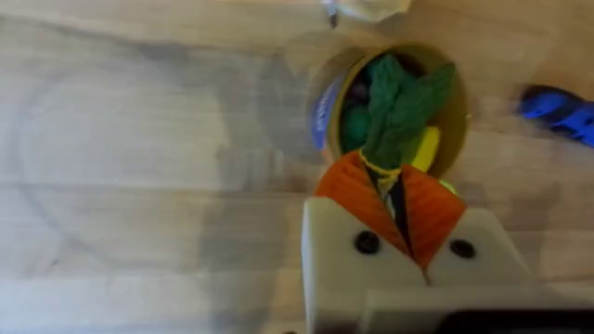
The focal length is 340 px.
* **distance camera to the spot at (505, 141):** 46.9 centimetres
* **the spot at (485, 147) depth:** 46.1 centimetres
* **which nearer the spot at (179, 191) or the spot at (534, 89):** The spot at (179, 191)
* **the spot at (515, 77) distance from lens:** 46.3 centimetres
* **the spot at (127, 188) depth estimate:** 33.9 centimetres
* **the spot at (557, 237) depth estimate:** 51.5 centimetres
